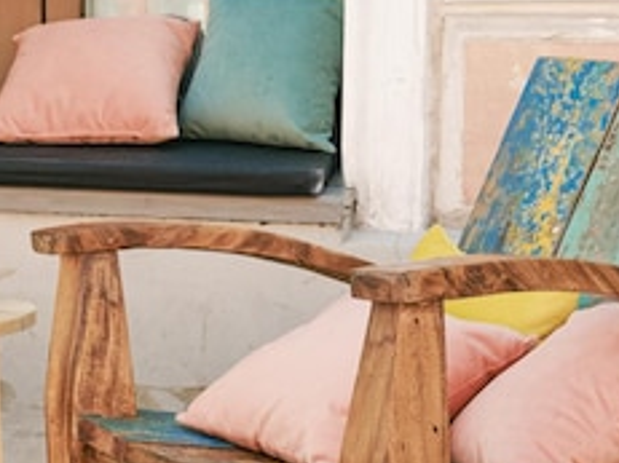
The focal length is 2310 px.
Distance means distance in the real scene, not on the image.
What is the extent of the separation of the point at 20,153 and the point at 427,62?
2.85 feet

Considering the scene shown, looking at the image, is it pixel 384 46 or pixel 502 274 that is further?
pixel 384 46

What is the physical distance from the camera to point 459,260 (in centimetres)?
304

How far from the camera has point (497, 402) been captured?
3.33 metres

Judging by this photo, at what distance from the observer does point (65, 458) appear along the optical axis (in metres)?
3.68

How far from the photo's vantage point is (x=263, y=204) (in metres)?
4.64

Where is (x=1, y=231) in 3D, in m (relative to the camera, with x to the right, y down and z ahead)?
(-0.64, 0.00, 4.80)

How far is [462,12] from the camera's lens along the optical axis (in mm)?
4707

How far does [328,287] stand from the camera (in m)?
4.73

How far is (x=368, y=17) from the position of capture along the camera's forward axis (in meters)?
4.72

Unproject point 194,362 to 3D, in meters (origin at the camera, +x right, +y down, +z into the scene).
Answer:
(-0.24, 0.27, 4.76)

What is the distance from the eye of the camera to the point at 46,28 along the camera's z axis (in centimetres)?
520

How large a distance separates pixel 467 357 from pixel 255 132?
1498mm

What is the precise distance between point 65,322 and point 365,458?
86cm

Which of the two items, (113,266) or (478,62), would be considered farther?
(478,62)

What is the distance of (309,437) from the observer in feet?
10.9

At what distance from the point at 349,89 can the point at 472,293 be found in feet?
5.78

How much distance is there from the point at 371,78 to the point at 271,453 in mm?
1458

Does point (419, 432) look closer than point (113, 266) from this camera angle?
Yes

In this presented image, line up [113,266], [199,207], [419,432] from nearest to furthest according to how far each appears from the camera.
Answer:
[419,432] → [113,266] → [199,207]

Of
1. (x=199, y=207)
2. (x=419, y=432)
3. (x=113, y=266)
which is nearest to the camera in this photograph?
(x=419, y=432)

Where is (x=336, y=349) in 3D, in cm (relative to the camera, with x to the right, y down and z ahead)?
(4, 18, 350)

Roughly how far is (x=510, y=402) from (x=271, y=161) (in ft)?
4.78
